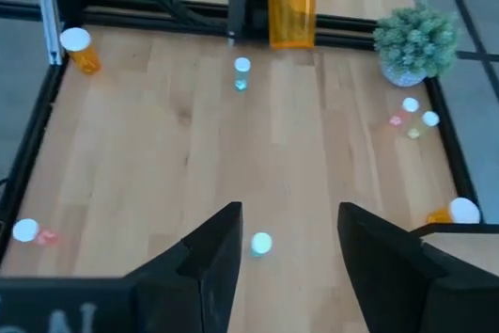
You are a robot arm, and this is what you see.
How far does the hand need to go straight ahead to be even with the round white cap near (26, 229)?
229 mm.

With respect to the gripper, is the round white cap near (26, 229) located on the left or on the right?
Going by the photo, left.

